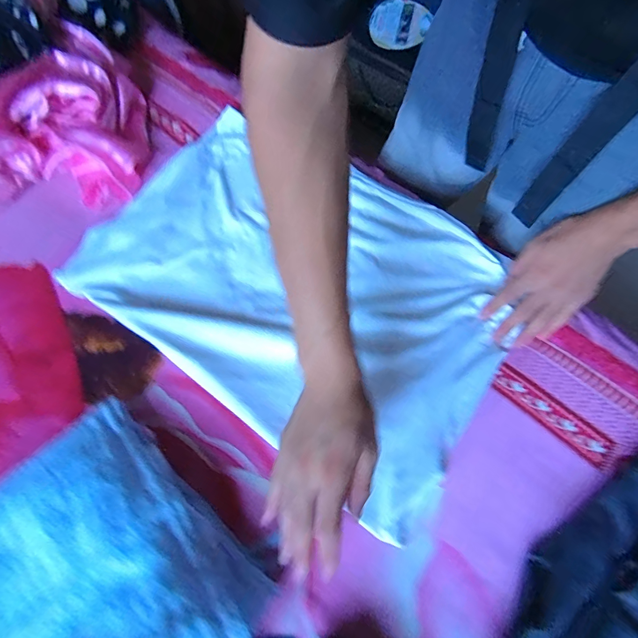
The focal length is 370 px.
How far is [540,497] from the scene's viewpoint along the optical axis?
387 mm

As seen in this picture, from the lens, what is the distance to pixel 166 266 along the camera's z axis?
504 mm

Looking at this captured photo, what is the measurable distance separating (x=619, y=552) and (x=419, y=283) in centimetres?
32.9

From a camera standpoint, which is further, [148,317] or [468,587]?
[148,317]

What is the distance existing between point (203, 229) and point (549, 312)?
46.1 centimetres

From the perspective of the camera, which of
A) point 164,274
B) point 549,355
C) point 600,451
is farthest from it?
point 164,274

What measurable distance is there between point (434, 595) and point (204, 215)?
0.53 m

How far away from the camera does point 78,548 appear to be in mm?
328

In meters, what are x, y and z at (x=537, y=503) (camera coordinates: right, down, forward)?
(0.226, 0.191, 0.384)

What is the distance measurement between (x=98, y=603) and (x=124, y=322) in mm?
292

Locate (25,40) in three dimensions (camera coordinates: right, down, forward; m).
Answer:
(-0.428, -0.406, 0.541)

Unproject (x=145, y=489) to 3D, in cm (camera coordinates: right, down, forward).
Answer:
(-16.6, 16.4, 35.6)

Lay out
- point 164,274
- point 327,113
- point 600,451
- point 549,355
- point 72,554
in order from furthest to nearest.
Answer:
1. point 164,274
2. point 549,355
3. point 600,451
4. point 72,554
5. point 327,113

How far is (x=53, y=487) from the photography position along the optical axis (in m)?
0.35

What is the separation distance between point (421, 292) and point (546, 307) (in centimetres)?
14.4

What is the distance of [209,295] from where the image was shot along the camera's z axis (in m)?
0.49

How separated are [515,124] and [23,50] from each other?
68.5cm

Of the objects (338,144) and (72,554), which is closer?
(338,144)

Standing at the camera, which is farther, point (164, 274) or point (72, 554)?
point (164, 274)

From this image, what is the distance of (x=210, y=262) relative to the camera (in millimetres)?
507

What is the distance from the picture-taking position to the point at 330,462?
0.30 m

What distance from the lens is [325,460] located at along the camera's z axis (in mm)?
296

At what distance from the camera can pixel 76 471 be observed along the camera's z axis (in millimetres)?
358
